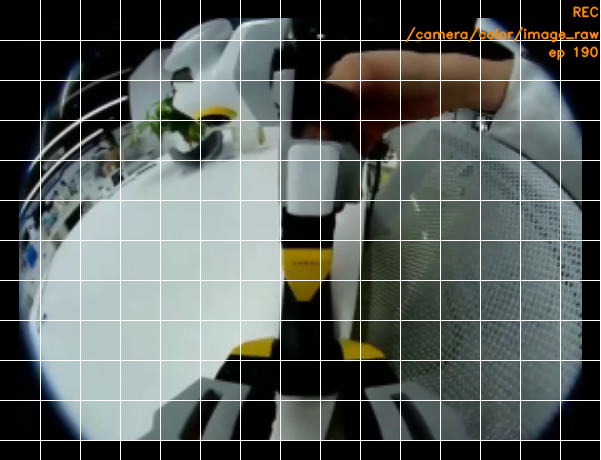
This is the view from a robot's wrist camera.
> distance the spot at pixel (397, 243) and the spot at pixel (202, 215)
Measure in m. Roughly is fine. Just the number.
0.26
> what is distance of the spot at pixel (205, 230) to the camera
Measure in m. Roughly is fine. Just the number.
0.23
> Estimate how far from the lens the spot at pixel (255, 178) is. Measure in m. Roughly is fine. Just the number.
0.35
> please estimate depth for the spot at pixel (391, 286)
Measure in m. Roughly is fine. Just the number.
0.15
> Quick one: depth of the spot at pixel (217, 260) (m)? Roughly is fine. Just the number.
0.19
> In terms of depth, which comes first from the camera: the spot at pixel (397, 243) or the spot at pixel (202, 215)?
spot at pixel (397, 243)
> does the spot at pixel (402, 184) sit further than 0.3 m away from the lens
no
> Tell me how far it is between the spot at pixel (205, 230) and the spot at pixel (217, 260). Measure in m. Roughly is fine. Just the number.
0.07
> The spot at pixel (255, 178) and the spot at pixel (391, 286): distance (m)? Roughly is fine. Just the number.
0.30
